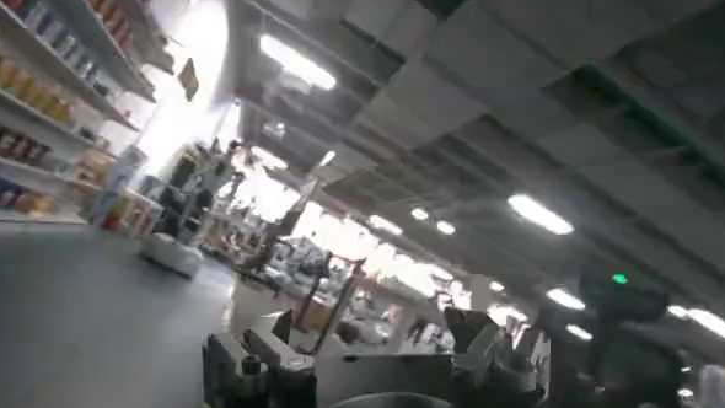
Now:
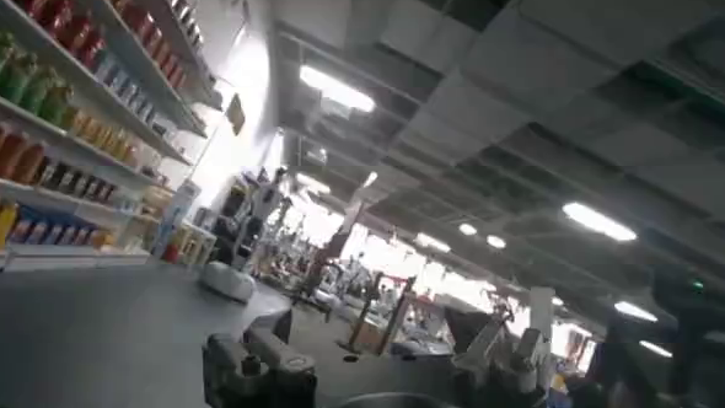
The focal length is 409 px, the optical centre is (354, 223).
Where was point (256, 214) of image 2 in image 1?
[206, 186]
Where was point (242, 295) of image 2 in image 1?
[188, 269]
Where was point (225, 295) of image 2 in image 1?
[168, 268]
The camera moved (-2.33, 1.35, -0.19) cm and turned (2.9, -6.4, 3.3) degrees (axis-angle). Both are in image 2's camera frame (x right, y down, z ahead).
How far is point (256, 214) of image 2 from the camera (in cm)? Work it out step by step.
In image 1: (206, 186)
Lens distortion: small
Corrected for the turn = (206, 186) rotated by (-2.9, 6.4, -3.3) degrees = (255, 215)
Disparity in x = 255 − 256 = -1 px, too small to triangulate
Depth ≈ 522.4 cm
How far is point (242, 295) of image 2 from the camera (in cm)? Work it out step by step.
In image 1: (188, 269)
Lens distortion: small
Corrected for the turn = (188, 269) rotated by (-2.9, 6.4, -3.3) degrees = (241, 296)
Disparity in x = 241 − 242 = -1 px, too small to triangulate
Depth ≈ 544.1 cm
